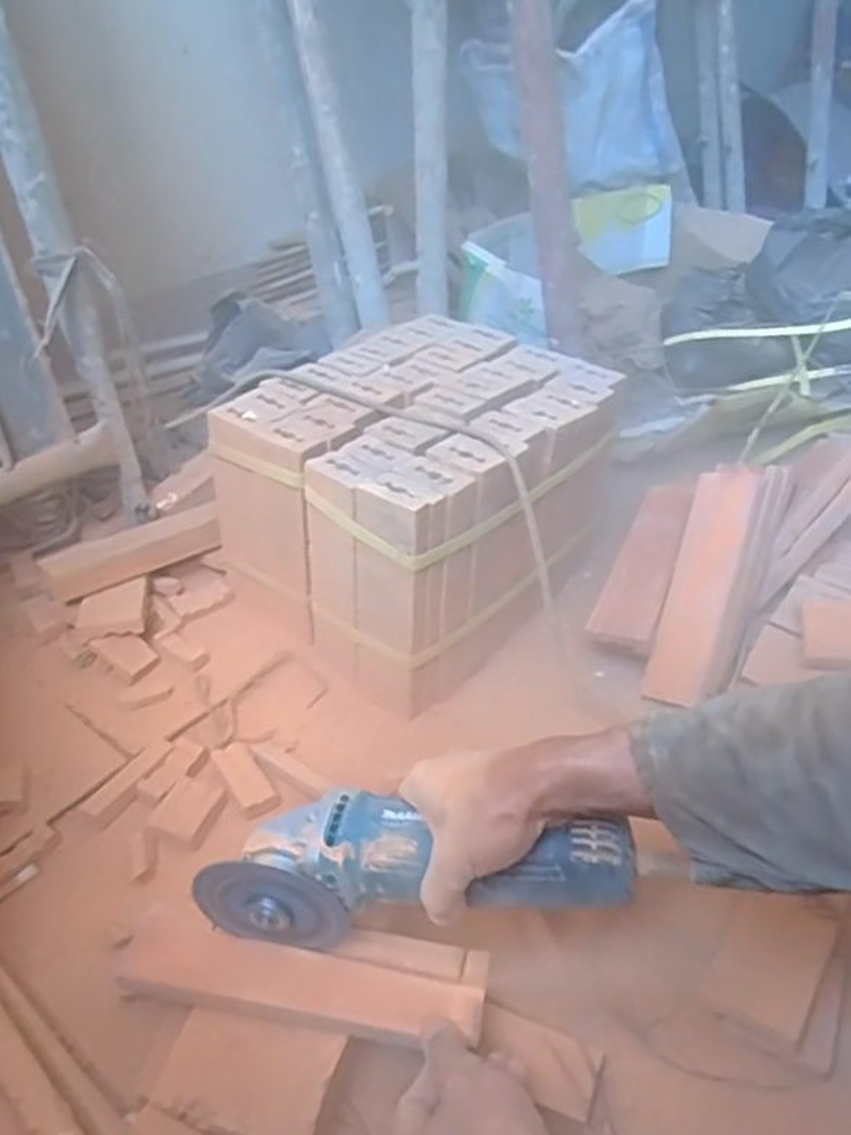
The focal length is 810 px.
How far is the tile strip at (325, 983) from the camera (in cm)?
51.7
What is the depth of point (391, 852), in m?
0.47
